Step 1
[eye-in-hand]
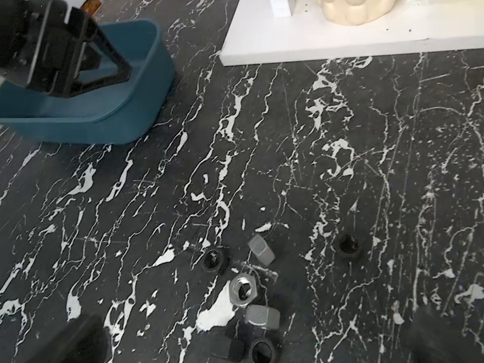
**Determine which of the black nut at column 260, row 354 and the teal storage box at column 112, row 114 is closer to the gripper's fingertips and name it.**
The black nut

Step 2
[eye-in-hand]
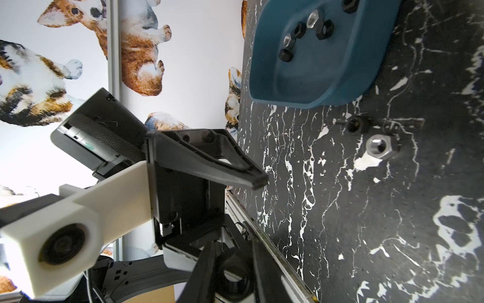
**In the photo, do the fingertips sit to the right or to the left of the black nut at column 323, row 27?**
Left

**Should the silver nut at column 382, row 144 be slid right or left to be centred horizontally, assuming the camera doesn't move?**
Left

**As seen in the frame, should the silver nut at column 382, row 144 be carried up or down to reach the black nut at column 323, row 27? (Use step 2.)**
Up

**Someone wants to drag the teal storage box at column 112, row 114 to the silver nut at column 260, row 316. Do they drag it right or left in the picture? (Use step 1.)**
Right

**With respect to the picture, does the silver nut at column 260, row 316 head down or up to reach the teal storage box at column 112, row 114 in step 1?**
Up

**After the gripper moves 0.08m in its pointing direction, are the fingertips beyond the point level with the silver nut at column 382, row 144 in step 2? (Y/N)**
N

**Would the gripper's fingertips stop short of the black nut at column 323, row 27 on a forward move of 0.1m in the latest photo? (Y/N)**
Y

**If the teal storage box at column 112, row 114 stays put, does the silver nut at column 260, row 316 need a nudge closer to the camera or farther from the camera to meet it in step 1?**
Farther

